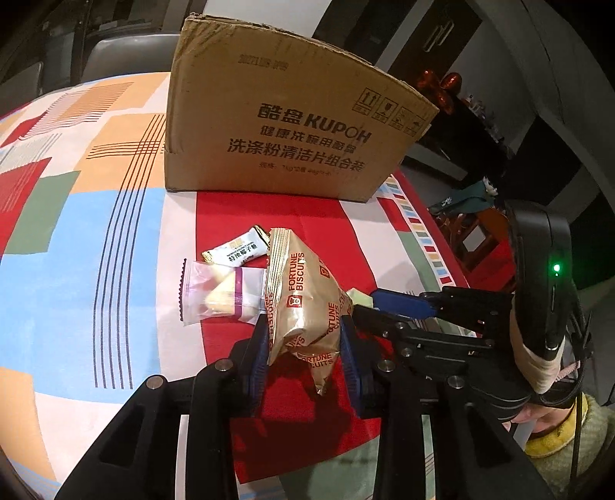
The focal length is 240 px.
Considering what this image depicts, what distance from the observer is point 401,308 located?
0.591 feet

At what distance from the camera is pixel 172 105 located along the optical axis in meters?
0.115

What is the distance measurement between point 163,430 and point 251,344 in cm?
5.1

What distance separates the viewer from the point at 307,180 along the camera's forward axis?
22.4 centimetres

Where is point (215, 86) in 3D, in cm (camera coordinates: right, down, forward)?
(-5.8, -11.4, 11.5)

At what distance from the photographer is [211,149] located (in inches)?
6.30

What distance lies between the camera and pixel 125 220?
15.2cm

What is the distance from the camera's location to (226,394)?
67mm

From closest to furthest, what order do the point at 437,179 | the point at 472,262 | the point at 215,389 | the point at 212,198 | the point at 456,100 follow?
the point at 215,389, the point at 212,198, the point at 472,262, the point at 456,100, the point at 437,179

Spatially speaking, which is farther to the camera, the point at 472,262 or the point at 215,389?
the point at 472,262

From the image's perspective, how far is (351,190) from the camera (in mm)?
255

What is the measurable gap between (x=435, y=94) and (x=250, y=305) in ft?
8.942

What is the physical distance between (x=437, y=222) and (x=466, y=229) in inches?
3.67

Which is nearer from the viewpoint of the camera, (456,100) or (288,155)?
(288,155)

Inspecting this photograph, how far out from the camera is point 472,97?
181.9cm

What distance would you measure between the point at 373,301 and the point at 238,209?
14.3 centimetres

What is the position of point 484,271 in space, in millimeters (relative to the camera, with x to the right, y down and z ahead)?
(459, 25, 478)
